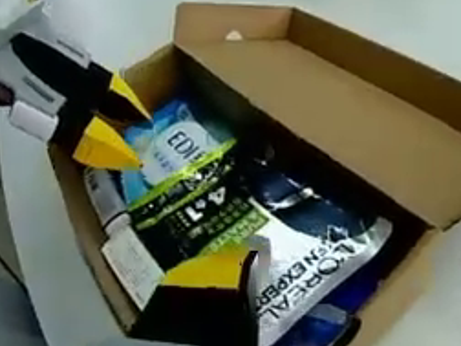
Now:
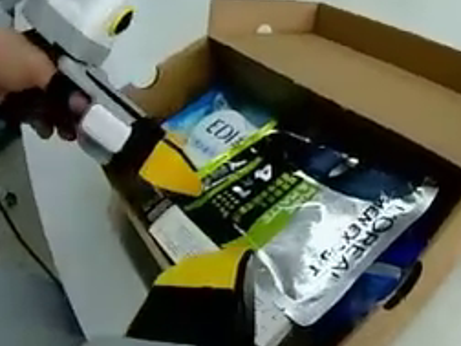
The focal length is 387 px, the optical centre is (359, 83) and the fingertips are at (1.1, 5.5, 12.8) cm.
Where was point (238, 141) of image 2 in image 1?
[197, 158]
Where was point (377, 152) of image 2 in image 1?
[332, 185]
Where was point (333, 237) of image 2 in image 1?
[277, 274]
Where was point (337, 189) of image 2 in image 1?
[286, 222]
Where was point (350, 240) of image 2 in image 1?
[293, 280]
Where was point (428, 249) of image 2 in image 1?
[377, 296]
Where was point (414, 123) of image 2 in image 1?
[375, 153]
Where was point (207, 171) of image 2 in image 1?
[163, 188]
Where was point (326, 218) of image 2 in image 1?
[274, 252]
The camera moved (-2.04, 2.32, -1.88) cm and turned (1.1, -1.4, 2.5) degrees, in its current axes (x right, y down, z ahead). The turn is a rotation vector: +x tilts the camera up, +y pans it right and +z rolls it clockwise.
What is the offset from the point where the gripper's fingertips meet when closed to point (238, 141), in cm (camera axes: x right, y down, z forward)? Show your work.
Match in image 1: (197, 158)
Lens distortion: too large to triangulate
Depth by eye ≈ 31.4 cm
Right of the camera ≈ -10.3 cm
Down from the camera ≈ 4.9 cm
Offset = (right, down, depth) - fingertips = (-10.3, 4.9, 31.4) - (1.1, 5.5, 12.8) = (-11.4, -0.6, 18.6) cm
Between the fingers? no
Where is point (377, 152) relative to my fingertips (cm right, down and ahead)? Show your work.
Match in image 1: (332, 185)
Lens distortion: small
With the camera's turn undone = (332, 185) rotated by (-1.1, 1.4, -2.5) degrees = (346, 194)
Disparity in y = 194 - 152 = 42 px
Pixels from centre = 194 - 83 = 111 px
Depth = (focal length · move down - pixels from centre · move ahead) / disparity = (387 · 2.32 - 111 · (-1.88)) / 42 = (897.84 - (-208.68)) / 42 = 1106.52 / 42 = 26.3 cm
Right of the camera = (x - centre x) · depth / focal length = (377 - 359) · 26.3 / 387 = 1.2 cm
Down from the camera = (y - centre y) · depth / focal length = (152 - 83) · 26.3 / 387 = 4.7 cm
Offset = (right, down, depth) - fingertips = (1.2, 4.7, 26.3) - (1.1, 5.5, 12.8) = (0.1, -0.8, 13.5) cm
Between the fingers? no
